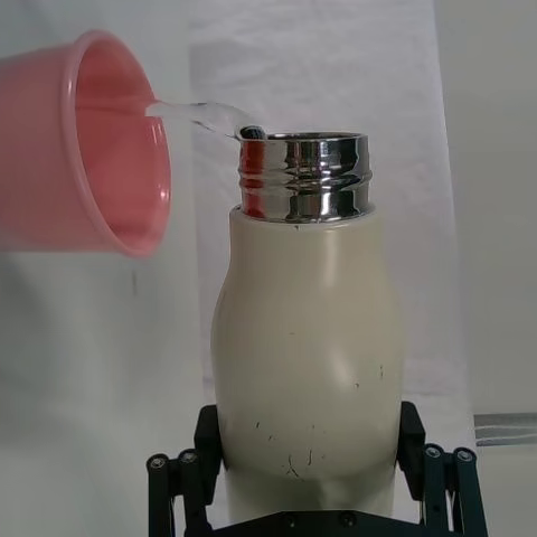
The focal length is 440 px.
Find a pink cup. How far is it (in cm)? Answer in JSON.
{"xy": [54, 157], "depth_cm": 10.8}
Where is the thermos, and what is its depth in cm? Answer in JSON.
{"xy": [309, 370], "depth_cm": 13.1}
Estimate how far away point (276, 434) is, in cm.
14.0
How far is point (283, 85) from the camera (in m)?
0.567
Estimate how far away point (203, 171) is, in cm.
56.6
